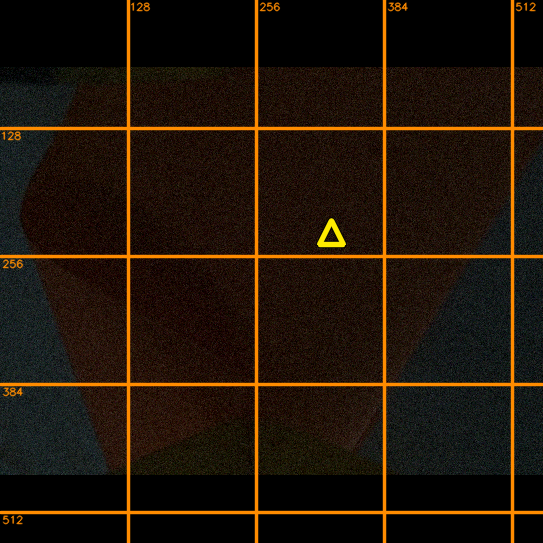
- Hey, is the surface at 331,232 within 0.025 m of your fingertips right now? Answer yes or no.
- No
